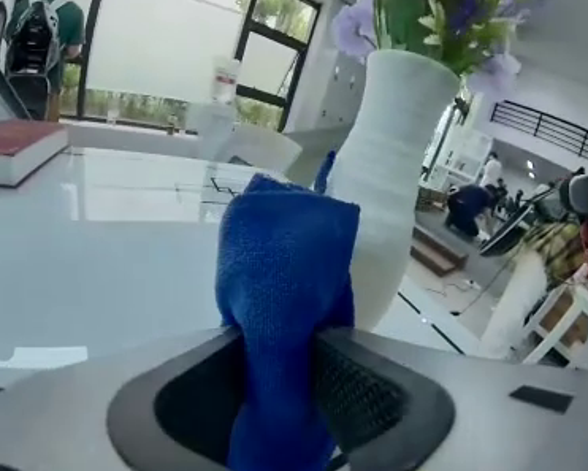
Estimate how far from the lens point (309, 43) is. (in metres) 2.68
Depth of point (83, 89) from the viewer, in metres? 1.71
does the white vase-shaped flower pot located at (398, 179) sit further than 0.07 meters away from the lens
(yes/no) yes
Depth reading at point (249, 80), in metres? 2.68
